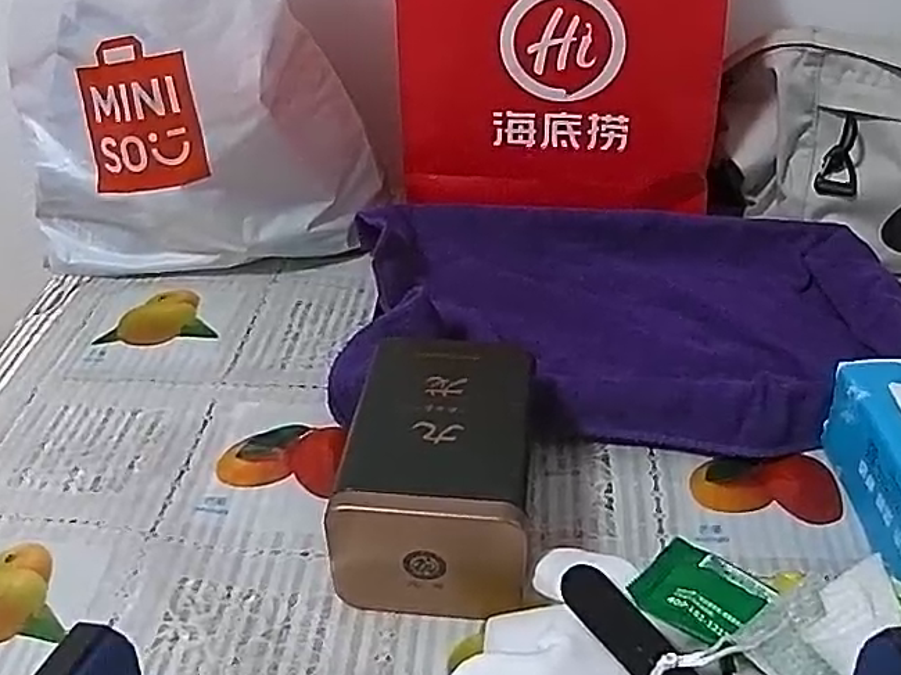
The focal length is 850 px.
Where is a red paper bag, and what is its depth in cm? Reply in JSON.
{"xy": [563, 36], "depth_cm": 54.1}
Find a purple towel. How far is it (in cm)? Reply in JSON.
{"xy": [625, 313], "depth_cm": 55.3}
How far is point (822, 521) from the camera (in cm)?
41.0
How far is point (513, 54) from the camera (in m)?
0.550
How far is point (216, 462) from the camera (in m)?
0.432
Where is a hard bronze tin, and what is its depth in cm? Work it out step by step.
Location: (431, 481)
Edges: (338, 472), (527, 484)
Apparent size = √((527 - 338)² + (484 - 472)²) = 189 px
Real size ≈ 7.7 cm
Distance from the camera = focal length · real size / apparent size = 850 · 7.7 / 189 = 34.6 cm
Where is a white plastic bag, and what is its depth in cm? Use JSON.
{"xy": [168, 50], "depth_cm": 46.0}
